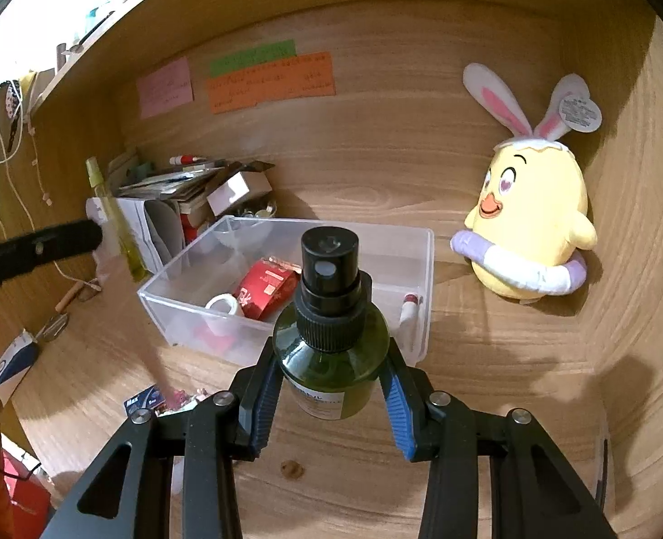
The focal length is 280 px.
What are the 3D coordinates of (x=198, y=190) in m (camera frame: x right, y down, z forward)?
(-0.192, -0.117, 0.364)

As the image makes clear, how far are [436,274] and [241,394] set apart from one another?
299 mm

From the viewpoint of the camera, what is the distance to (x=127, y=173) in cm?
41.3

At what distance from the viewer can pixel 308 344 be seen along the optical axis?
0.281 feet

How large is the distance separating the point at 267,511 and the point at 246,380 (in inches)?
5.30

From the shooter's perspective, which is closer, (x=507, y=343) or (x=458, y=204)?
(x=507, y=343)

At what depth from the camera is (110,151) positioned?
413 mm

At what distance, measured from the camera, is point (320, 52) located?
291mm

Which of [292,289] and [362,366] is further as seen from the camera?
[292,289]

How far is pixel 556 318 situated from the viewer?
24.1 cm

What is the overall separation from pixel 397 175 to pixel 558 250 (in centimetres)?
23.8

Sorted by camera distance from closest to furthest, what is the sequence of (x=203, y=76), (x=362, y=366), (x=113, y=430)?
(x=362, y=366) < (x=113, y=430) < (x=203, y=76)

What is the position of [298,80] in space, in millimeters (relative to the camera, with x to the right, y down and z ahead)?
(-44, -261, 321)

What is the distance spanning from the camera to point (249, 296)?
30.2cm

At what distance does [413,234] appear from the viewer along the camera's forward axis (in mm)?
280

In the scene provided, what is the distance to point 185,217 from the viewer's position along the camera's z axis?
37.2cm

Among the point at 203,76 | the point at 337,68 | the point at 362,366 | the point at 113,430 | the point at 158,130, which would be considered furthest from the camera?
the point at 158,130

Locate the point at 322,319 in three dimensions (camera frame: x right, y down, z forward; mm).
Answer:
(-2, 14, 76)

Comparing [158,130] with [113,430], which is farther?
[158,130]

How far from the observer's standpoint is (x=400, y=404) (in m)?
0.078

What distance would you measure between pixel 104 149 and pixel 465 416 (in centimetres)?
67.3

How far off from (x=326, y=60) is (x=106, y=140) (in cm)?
47.2

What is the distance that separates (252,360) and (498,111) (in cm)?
37.7
